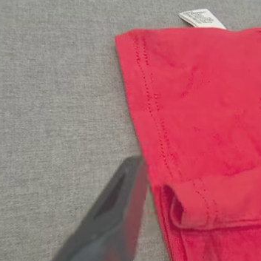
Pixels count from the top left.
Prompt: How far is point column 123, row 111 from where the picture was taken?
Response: 220 millimeters

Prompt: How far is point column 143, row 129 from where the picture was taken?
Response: 211 millimeters

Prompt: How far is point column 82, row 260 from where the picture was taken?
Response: 75 millimeters

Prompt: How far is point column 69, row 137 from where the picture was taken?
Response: 210 millimeters

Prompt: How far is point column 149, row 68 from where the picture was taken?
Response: 227 millimeters

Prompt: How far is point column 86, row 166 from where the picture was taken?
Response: 203 millimeters

